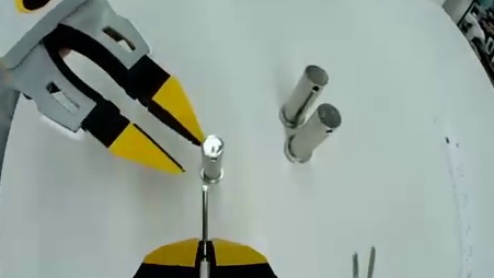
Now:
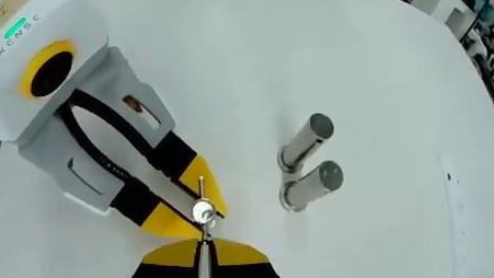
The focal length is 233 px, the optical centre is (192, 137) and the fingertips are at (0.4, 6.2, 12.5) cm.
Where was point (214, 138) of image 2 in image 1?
[215, 94]
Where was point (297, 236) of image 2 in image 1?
[302, 187]
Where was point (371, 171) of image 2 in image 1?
[369, 127]
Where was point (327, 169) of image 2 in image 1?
[325, 110]
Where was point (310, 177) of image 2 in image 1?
[311, 121]
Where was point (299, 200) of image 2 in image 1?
[303, 149]
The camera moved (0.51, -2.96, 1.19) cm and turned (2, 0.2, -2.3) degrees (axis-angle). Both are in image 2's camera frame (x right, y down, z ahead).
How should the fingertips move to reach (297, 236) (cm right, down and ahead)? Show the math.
Same point in image 1: (302, 187)
Lens distortion: too large to triangulate
Depth by eye ≈ 16.6 cm
Right of the camera ≈ 8.7 cm
Down from the camera ≈ 8.2 cm
From the fingertips = (right, down, depth) - fingertips = (8.7, 8.2, 16.6) - (0.4, 6.2, 12.5) = (8.3, 2.0, 4.1) cm
Between the fingers? no
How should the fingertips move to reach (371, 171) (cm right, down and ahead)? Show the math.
Same point in image 1: (369, 127)
Lens distortion: too large to triangulate
Depth by eye ≈ 18.6 cm
Right of the camera ≈ 18.5 cm
Down from the camera ≈ 3.5 cm
From the fingertips = (right, down, depth) - fingertips = (18.5, 3.5, 18.6) - (0.4, 6.2, 12.5) = (18.1, -2.7, 6.1) cm
Between the fingers? no
